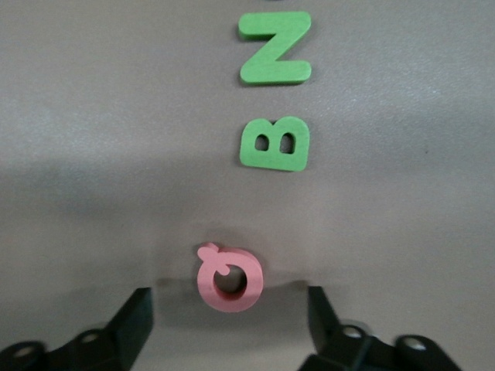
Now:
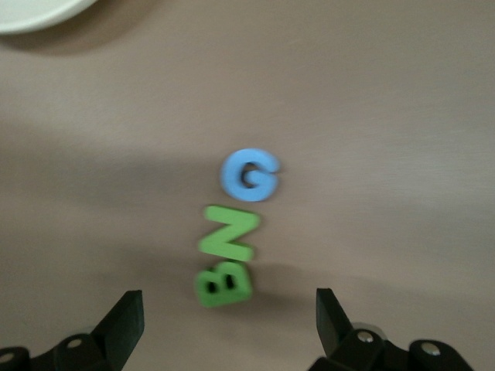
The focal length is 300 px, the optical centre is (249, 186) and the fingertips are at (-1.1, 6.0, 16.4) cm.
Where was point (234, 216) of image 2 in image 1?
[280, 20]
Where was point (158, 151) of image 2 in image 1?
out of view
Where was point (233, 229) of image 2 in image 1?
[281, 38]
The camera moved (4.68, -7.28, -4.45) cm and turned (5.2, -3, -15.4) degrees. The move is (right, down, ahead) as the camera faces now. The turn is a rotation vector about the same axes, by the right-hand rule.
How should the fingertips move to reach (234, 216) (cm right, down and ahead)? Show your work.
Match in image 1: (280, 20)
Lens distortion: small
With the camera's turn undone = (280, 20) rotated by (-5.2, 3, 15.4) degrees = (332, 68)
Shift in y = 68 - 216 = -148 px
Pixels from centre = 68 - 186 = -118 px
Depth = (focal length * move down - pixels from centre * move ahead) / shift = (300 * (-7.28) - (-118) * (-4.45)) / (-148) = (-2184 - 525.1) / (-148) = -2709.1 / (-148) = 18.3 cm
Right of the camera = (x - centre x) * depth / focal length = (234 - 249) * 18.3 / 300 = -0.9 cm
Down from the camera = (y - centre y) * depth / focal length = (216 - 186) * 18.3 / 300 = 1.8 cm
Offset = (right, down, depth) - fingertips = (-0.9, 1.8, 18.3) - (-1.1, 6.0, 16.4) = (0.2, -4.2, 1.9) cm
Between the fingers? no
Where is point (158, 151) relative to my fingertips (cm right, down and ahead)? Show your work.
Match in image 1: out of view, so can't triangulate
Estimated depth ≈ 18.9 cm
Right of the camera = (x - centre x) * depth / focal length = (158 - 249) * 18.9 / 300 = -5.7 cm
Down from the camera = (y - centre y) * depth / focal length = (151 - 186) * 18.9 / 300 = -2.2 cm
Offset = (right, down, depth) - fingertips = (-5.7, -2.2, 18.9) - (-1.1, 6.0, 16.4) = (-4.6, -8.2, 2.5) cm
Between the fingers? no
